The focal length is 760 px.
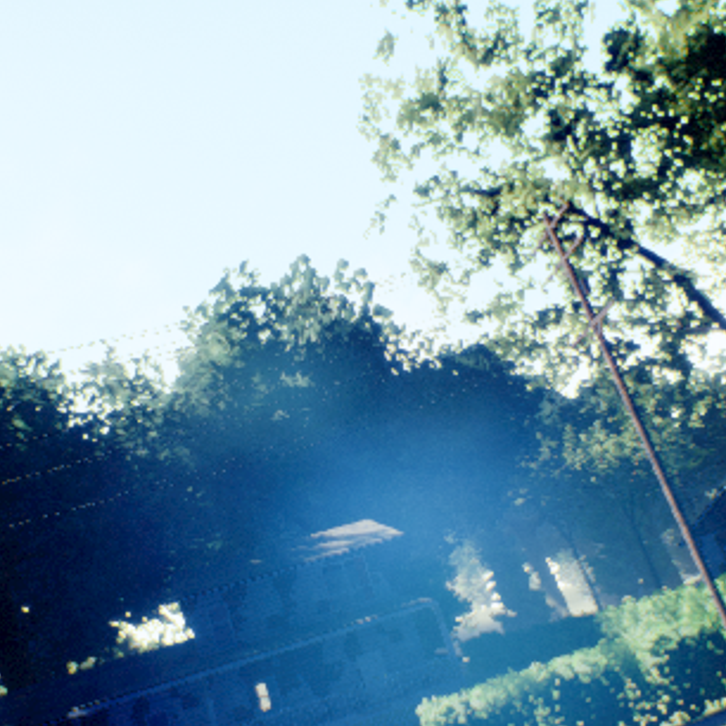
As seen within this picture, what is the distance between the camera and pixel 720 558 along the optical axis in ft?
149

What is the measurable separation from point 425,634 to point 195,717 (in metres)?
22.8

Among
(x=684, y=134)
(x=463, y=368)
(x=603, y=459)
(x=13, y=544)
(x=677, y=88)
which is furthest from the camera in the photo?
(x=603, y=459)

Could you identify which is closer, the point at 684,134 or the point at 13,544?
the point at 684,134

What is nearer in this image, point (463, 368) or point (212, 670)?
point (212, 670)

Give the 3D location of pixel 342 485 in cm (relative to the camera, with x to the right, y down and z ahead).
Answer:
(-164, 942, 5579)

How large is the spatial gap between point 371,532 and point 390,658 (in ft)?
21.0

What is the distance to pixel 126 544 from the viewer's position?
47640 mm

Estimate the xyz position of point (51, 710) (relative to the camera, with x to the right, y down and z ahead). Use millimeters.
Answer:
(-13860, 15494, 31473)

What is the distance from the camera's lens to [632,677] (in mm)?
17342

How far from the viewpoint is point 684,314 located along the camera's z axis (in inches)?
954

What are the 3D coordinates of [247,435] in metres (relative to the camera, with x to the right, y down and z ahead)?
(-9.42, 6.18, 60.39)

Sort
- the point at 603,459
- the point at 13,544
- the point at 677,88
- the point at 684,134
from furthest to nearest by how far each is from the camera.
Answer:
the point at 603,459, the point at 13,544, the point at 677,88, the point at 684,134

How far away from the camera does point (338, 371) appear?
6319 centimetres

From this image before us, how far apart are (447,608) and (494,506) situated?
14626 mm

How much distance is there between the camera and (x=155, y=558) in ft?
158

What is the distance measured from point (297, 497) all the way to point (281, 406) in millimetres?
7230

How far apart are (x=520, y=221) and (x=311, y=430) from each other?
113ft

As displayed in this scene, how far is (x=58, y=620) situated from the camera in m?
47.3

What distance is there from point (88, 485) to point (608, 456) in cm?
4908

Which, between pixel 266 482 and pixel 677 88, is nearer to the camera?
pixel 677 88

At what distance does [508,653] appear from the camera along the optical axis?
53940 millimetres

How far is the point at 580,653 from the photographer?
1743cm
